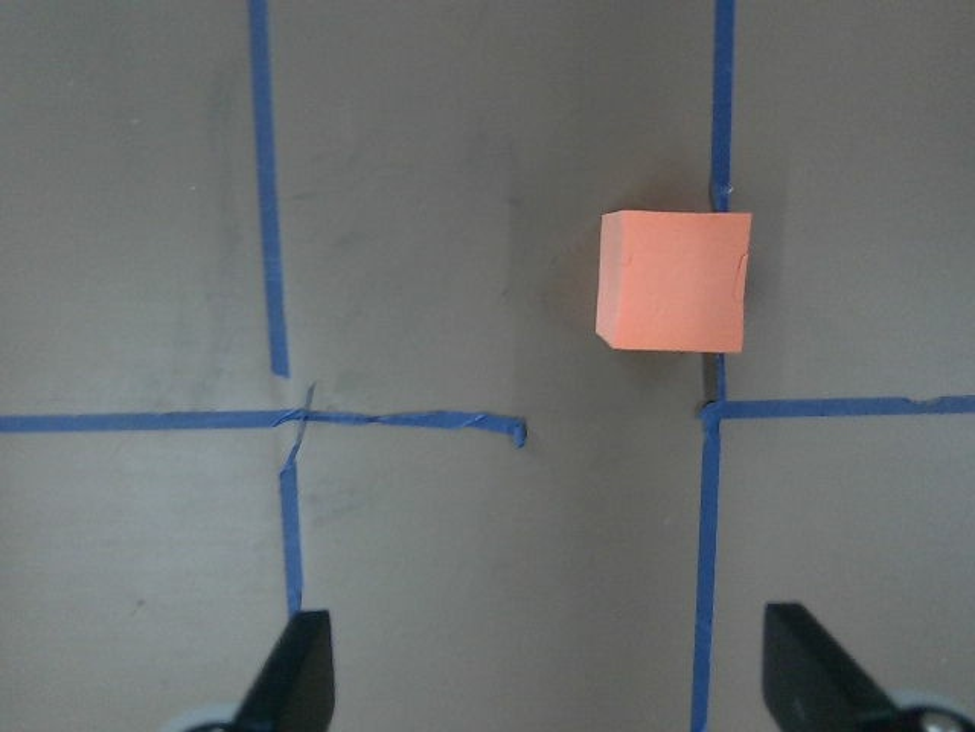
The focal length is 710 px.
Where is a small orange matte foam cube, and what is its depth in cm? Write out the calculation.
Pixel: (672, 267)
Edge pixels: (669, 349), (676, 212)
Span in pixels = √((676 - 669)² + (349 - 212)²) = 137 px
True span ≈ 6.2 cm
Depth = focal length × true span / span in pixels = 710 × 6.2 / 137 = 32.1 cm
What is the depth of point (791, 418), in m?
0.390
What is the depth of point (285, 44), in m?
0.359
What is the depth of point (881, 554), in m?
0.403
